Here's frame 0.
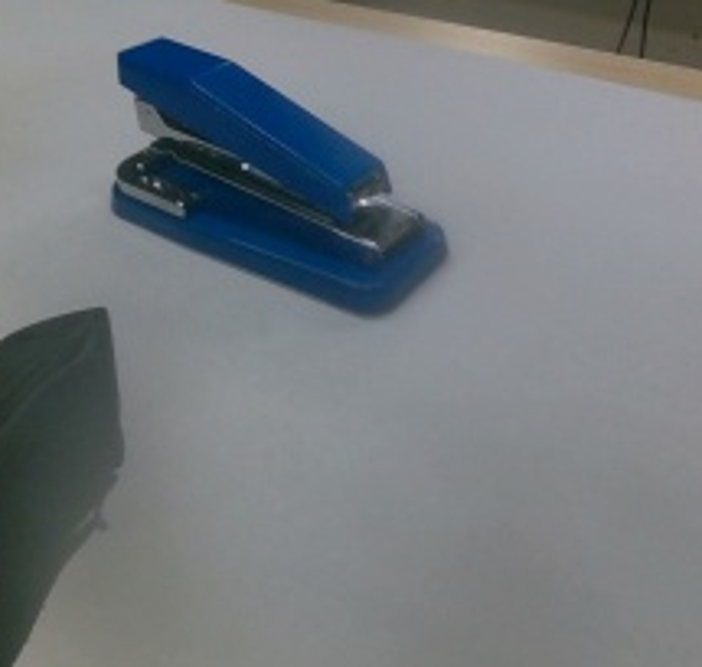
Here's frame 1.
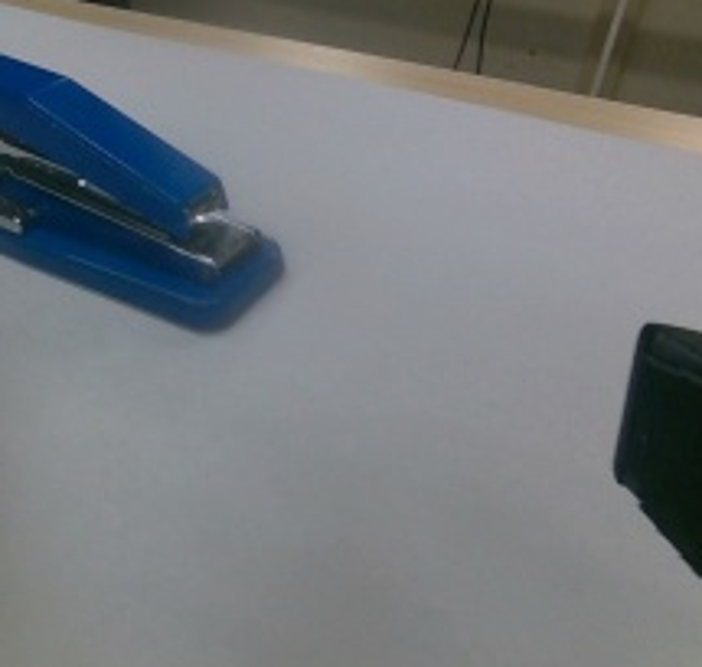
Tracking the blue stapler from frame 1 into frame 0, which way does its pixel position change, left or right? right
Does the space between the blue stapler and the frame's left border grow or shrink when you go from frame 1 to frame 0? grow
